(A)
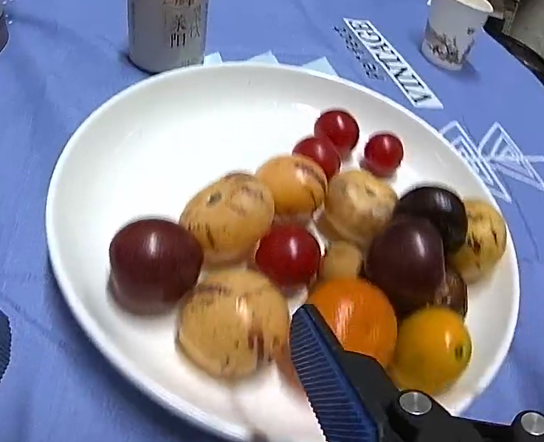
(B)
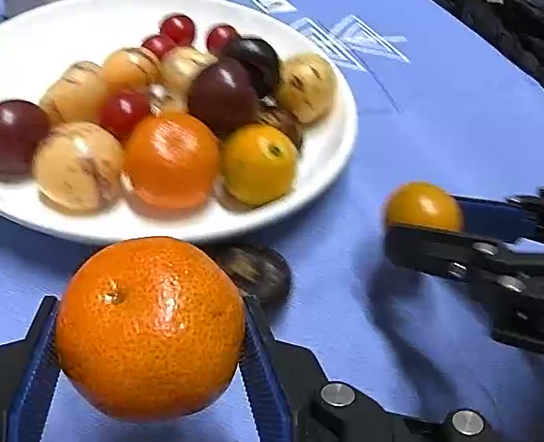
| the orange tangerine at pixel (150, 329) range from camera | 9 centimeters. |
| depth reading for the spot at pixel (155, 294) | 10 centimeters. |
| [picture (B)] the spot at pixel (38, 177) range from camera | 19 centimeters. |
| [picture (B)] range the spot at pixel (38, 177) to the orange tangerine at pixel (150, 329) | 14 centimeters. |
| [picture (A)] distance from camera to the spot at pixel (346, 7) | 52 centimeters. |
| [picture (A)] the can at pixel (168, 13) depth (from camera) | 30 centimeters. |
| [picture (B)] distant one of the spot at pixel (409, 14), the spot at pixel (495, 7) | The spot at pixel (495, 7). |
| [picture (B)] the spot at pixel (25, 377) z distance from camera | 7 centimeters. |
